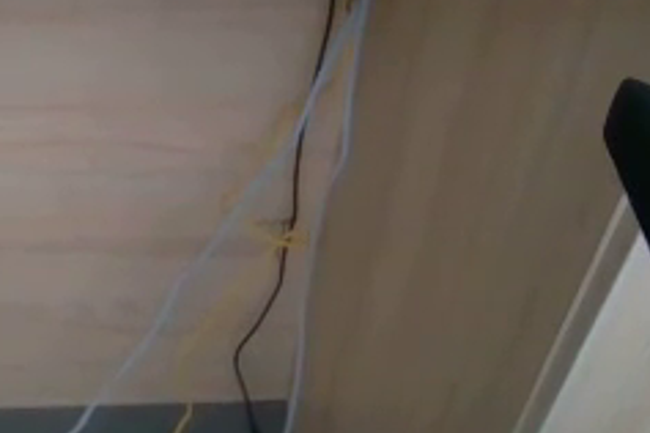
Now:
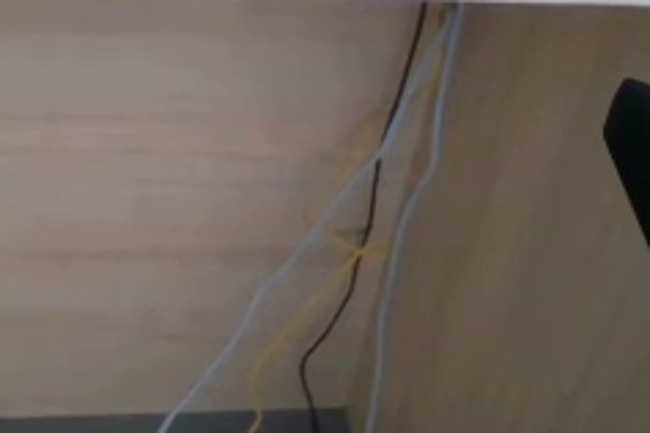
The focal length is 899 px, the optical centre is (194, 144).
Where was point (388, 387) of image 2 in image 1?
[315, 379]
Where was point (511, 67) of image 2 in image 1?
[406, 55]
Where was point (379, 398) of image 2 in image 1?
[308, 390]
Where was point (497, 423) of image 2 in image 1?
[398, 411]
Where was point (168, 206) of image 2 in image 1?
[91, 197]
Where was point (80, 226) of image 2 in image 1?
[5, 216]
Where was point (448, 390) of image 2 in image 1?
[360, 380]
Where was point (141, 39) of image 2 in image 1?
[52, 30]
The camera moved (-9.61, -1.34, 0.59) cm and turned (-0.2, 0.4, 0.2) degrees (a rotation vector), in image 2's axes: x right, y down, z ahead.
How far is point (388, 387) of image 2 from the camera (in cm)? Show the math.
In image 1: (315, 379)
Lens distortion: small
Corrected for the turn = (315, 379) rotated by (0.2, -0.4, -0.2) degrees = (309, 375)
Shift in x = 309 - 388 = -79 px
Pixels from centre = 309 - 194 = 115 px
Depth = (focal length * move right - pixels from centre * move ahead) / shift = (899 * (-9.61) - 115 * 0.59) / (-79) = (-8639.39 - 67.85) / (-79) = -8707.24 / (-79) = 110.2 cm
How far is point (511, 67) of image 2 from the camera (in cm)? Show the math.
In image 1: (406, 55)
Lens distortion: small
Corrected for the turn = (406, 55) rotated by (0.2, -0.4, -0.2) degrees = (399, 51)
Shift in x = 399 - 511 = -112 px
Pixels from centre = 399 - 194 = 205 px
Depth = (focal length * move right - pixels from centre * move ahead) / shift = (899 * (-9.61) - 205 * 0.59) / (-112) = (-8639.39 - 120.95) / (-112) = -8760.34 / (-112) = 78.2 cm
